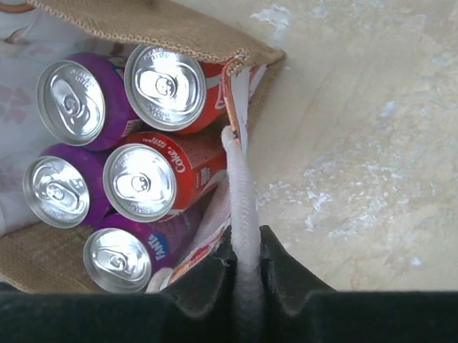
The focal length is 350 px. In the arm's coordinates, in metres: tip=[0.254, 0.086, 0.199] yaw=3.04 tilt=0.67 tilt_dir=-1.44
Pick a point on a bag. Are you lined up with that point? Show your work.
Bag: pixel (37, 258)
Going straight down, the gripper lands at: (287, 162)
Gap right in the picture ≈ -0.179 m
Gap up in the picture ≈ -0.058 m
Picture right, in the arm's axes = (cos(yaw), sin(yaw)) = (cos(3.04), sin(3.04)) = (-0.995, 0.101)
Picture up, in the arm's axes = (-sin(yaw), cos(yaw)) = (-0.101, -0.995)
Move = gap right × picture right + gap up × picture up = -0.179 × (-0.995, 0.101) + (-0.058) × (-0.101, -0.995) = (0.184, 0.040) m
Target = tip + move = (0.254, 0.086) + (0.184, 0.040) = (0.438, 0.126) m
Length of the move = √(0.184² + 0.040²) = 0.188 m
Lined up (within 0.02 m)? 0.188 ≥ 0.02, so no
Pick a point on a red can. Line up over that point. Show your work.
Red can: pixel (158, 174)
Going straight down, the gripper lands at: (287, 162)
Gap right in the picture ≈ -0.074 m
Gap up in the picture ≈ 0.010 m, after correcting for the viewing angle (in raw pixels, the point is below the landing spot)
Picture right, in the arm's axes = (cos(yaw), sin(yaw)) = (cos(3.04), sin(3.04)) = (-0.995, 0.101)
Picture up, in the arm's axes = (-sin(yaw), cos(yaw)) = (-0.101, -0.995)
Move = gap right × picture right + gap up × picture up = -0.074 × (-0.995, 0.101) + 0.010 × (-0.101, -0.995) = (0.073, -0.017) m
Target = tip + move = (0.254, 0.086) + (0.073, -0.017) = (0.327, 0.069) m
Length of the move = √(0.073² + (-0.017)²) = 0.075 m
Lined up before the move (within 0.02 m)? 0.075 ≥ 0.02, so no
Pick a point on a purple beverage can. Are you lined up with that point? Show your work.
Purple beverage can: pixel (84, 109)
Going straight down, the gripper lands at: (287, 162)
Gap right in the picture ≈ -0.121 m
Gap up in the picture ≈ 0.052 m
Picture right, in the arm's axes = (cos(yaw), sin(yaw)) = (cos(3.04), sin(3.04)) = (-0.995, 0.101)
Picture up, in the arm's axes = (-sin(yaw), cos(yaw)) = (-0.101, -0.995)
Move = gap right × picture right + gap up × picture up = -0.121 × (-0.995, 0.101) + 0.052 × (-0.101, -0.995) = (0.115, -0.064) m
Target = tip + move = (0.254, 0.086) + (0.115, -0.064) = (0.369, 0.022) m
Length of the move = √(0.115² + (-0.064)²) = 0.132 m
Lined up (within 0.02 m)? 0.132 ≥ 0.02, so no
